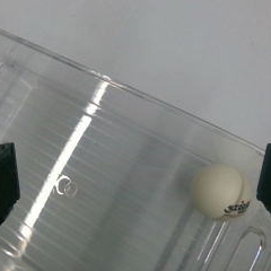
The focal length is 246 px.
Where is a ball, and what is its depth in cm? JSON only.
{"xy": [221, 191], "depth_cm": 15.9}
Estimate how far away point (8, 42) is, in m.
0.26
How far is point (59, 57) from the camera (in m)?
0.25
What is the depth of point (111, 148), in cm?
22.1
